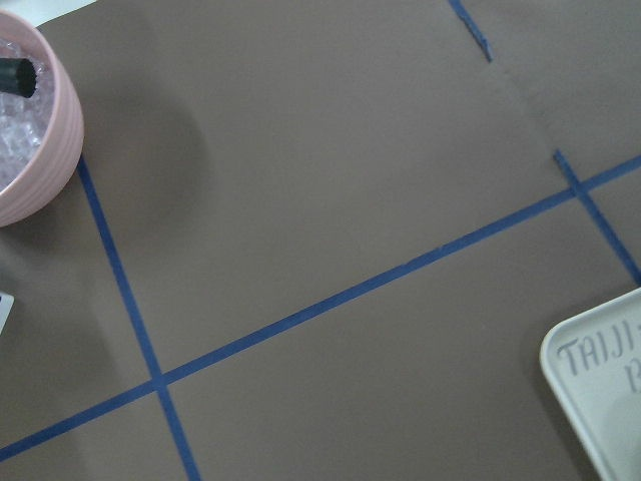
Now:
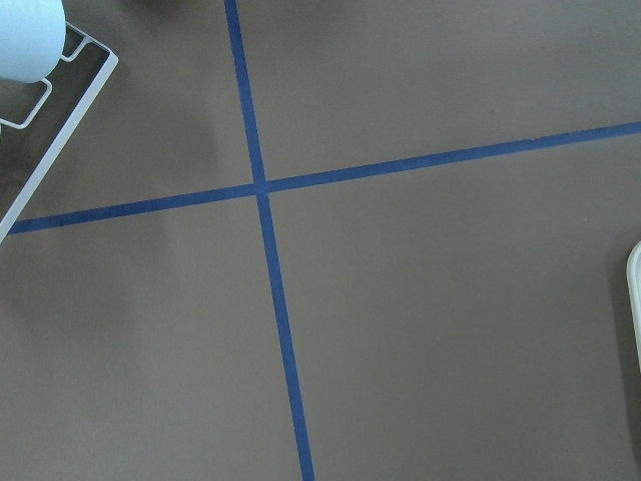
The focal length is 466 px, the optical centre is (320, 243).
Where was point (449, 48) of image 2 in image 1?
[304, 203]
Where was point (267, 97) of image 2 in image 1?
[149, 295]
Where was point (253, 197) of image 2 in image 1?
[154, 394]
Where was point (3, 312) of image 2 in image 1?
out of view
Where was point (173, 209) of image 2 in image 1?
[81, 426]
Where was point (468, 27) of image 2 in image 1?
[317, 179]
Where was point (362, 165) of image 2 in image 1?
[249, 334]
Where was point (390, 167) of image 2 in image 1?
[276, 329]
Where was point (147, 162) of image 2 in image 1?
[51, 386]
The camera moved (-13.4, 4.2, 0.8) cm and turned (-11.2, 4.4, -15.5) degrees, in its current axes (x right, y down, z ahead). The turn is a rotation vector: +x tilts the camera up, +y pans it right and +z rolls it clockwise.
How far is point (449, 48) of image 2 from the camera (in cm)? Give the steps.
Match in image 1: (304, 203)
Lens distortion: small
Corrected for the turn = (304, 203) rotated by (11.2, -4.4, 15.5) degrees = (291, 101)
Shift in x = 291 - 449 = -158 px
Pixels from centre = 291 - 320 = -29 px
Depth = (focal length * move right - pixels from centre * move ahead) / shift = (466 * (-13.4) - (-29) * 0.8) / (-158) = (-6244.4 - (-23.2)) / (-158) = -6221.2 / (-158) = 39.4 cm
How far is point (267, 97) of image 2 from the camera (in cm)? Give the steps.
Match in image 1: (149, 295)
Lens distortion: small
Corrected for the turn = (149, 295) rotated by (11.2, -4.4, 15.5) degrees = (110, 150)
Shift in x = 110 - 267 = -157 px
Pixels from centre = 110 - 320 = -210 px
Depth = (focal length * move right - pixels from centre * move ahead) / shift = (466 * (-13.4) - (-210) * 0.8) / (-157) = (-6244.4 - (-168)) / (-157) = -6076.4 / (-157) = 38.7 cm
